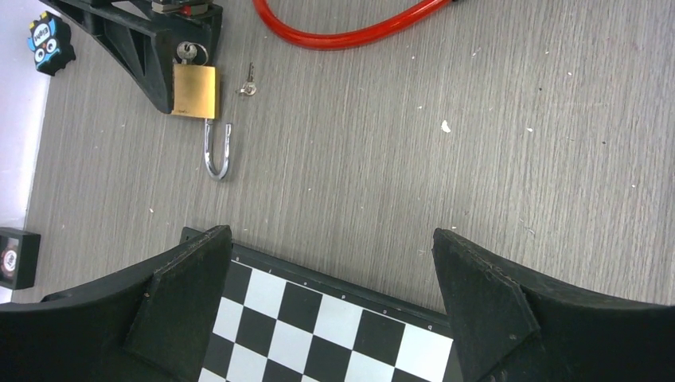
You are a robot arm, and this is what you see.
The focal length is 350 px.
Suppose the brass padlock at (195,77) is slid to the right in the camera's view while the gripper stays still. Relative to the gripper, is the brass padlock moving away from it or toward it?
toward it
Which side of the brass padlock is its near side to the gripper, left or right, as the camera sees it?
right
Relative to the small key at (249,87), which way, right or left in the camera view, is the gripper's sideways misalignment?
right
